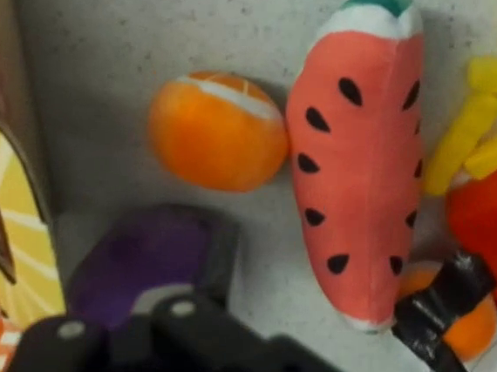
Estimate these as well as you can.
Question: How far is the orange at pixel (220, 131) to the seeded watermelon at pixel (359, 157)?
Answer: 5.3 cm

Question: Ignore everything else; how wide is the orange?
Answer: 5.3 cm

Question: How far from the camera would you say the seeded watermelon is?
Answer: 23.5 cm

